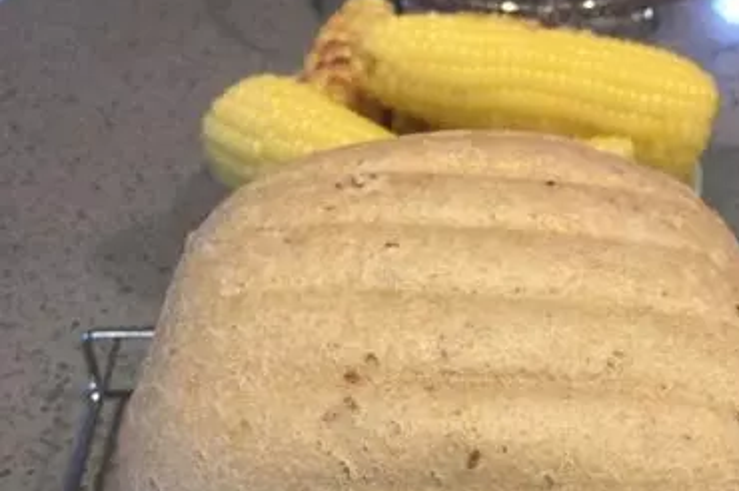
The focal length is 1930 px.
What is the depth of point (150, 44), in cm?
96.9
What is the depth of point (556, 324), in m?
0.513
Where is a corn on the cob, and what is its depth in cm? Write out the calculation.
Pixel: (542, 82)
Edge pixels: (362, 50), (714, 114)
Apparent size = √((714 − 362)² + (114 − 50)²) = 358 px
Real size ≈ 13.9 cm
Depth = focal length × real size ÷ apparent size = 1930 × 13.9 ÷ 358 = 74.9 cm
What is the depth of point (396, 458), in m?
0.490
